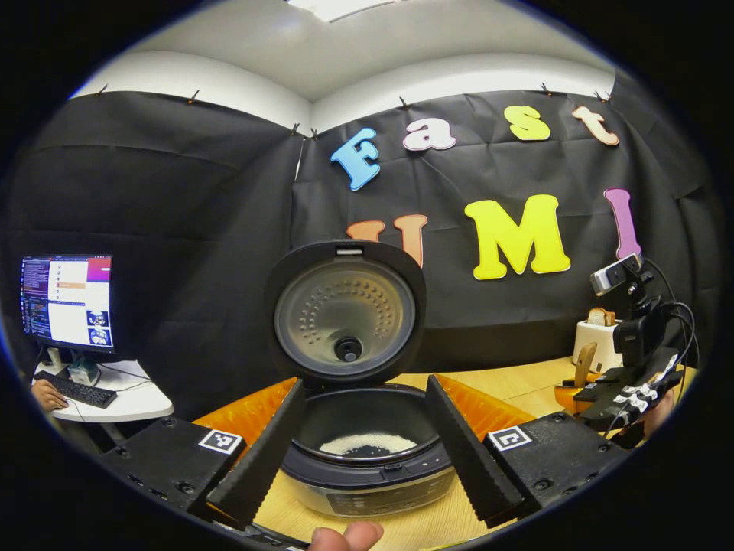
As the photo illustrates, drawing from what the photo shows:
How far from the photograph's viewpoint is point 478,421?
0.08 metres

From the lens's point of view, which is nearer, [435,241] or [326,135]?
[435,241]

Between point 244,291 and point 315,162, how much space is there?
0.75 m

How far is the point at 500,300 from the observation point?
0.66 metres

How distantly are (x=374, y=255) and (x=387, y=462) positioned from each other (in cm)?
26.1

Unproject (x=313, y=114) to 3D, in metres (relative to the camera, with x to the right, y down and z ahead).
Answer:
(-0.409, -1.393, 1.433)

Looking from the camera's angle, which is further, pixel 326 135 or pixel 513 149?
pixel 326 135

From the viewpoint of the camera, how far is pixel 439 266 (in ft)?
2.50

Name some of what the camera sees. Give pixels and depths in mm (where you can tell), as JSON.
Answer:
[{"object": "cooker pot", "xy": [365, 437], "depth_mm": 299}, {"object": "spoon", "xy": [586, 361]}]

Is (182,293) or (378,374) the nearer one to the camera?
(378,374)

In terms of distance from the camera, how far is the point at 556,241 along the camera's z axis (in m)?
0.57

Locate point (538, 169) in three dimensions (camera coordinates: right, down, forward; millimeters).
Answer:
(573, -405, 588)

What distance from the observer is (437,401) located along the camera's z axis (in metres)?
0.12

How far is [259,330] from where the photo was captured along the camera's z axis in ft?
2.87

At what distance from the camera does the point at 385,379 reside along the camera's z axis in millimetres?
354

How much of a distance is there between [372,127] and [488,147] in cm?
54.1

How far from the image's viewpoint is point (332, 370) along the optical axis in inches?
13.18

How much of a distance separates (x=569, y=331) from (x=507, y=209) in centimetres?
49.5
